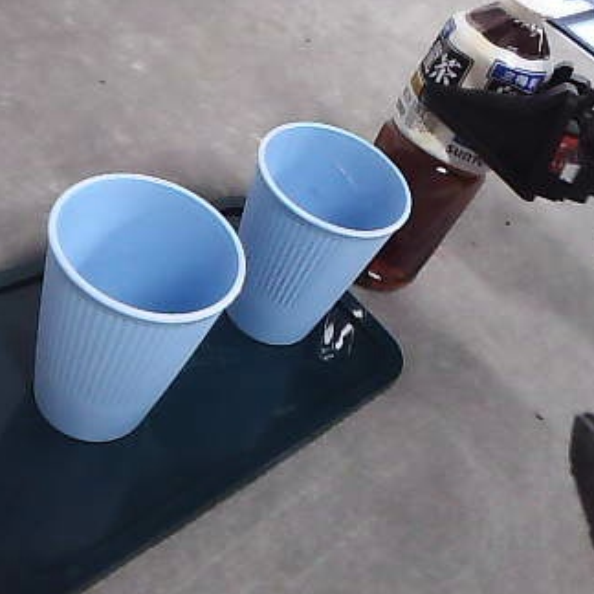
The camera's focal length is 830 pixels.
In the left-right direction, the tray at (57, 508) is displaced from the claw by 9 centimeters left.
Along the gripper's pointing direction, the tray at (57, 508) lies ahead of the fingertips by 20 centimeters.
